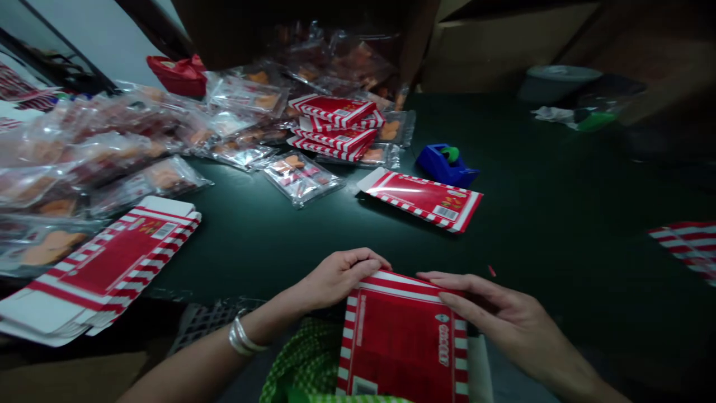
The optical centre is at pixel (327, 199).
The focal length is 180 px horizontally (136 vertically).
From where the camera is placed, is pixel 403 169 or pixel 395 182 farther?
pixel 403 169

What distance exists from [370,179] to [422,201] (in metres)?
0.132

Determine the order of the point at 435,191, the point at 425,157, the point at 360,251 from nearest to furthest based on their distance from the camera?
the point at 360,251
the point at 435,191
the point at 425,157

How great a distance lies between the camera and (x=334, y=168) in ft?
1.589

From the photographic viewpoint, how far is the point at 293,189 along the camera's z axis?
0.435 m

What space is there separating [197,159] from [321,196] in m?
0.426

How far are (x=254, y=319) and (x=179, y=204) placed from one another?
0.349m

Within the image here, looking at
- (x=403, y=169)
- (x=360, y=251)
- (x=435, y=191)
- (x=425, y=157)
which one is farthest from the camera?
(x=403, y=169)

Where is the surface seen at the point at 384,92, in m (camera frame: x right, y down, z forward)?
(0.224, -0.564, 0.698)

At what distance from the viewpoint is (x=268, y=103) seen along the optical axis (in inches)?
20.72

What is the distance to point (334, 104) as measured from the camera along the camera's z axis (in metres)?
0.499

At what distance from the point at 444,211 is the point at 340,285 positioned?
278 millimetres

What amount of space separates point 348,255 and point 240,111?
2.170 ft

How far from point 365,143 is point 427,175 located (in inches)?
7.96

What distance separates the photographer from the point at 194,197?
477mm

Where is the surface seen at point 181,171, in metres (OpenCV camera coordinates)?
(-0.369, -0.097, 0.443)

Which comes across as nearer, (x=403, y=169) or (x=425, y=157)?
(x=425, y=157)

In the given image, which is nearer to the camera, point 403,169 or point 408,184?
point 408,184

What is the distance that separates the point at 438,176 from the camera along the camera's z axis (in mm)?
427

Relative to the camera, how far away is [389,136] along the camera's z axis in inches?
21.81

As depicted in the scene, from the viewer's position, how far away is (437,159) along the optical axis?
424 millimetres

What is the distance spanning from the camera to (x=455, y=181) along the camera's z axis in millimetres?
394

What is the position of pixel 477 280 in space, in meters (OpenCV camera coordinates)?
(0.156, 0.112, 0.184)
